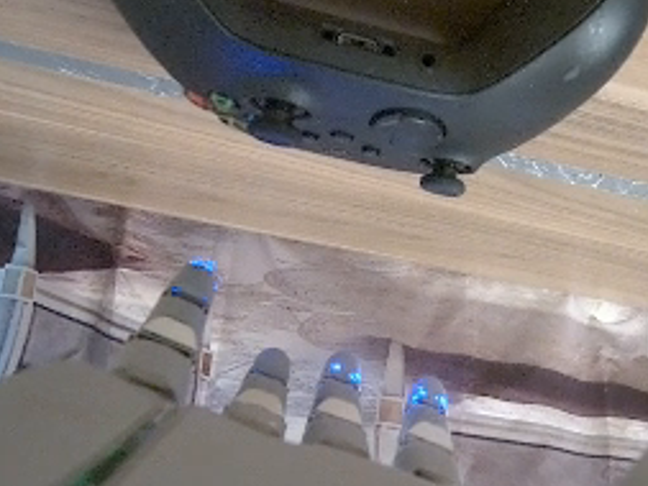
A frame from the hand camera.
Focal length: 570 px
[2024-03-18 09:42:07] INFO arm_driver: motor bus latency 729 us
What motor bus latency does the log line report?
729 us
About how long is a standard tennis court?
A standard tennis court is about 23.8 metres (78 feet) long.
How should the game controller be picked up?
Grip it gently by its body and avoid pressing on the thumbsticks or buttons.
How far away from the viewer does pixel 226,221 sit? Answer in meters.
0.543 metres.
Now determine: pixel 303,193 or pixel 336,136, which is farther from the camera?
Pixel 303,193.
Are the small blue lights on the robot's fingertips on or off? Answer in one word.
On
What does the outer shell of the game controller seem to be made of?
Dark, hard plastic
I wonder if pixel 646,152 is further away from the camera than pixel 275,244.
No.
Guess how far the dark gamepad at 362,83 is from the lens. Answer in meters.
0.166 metres.
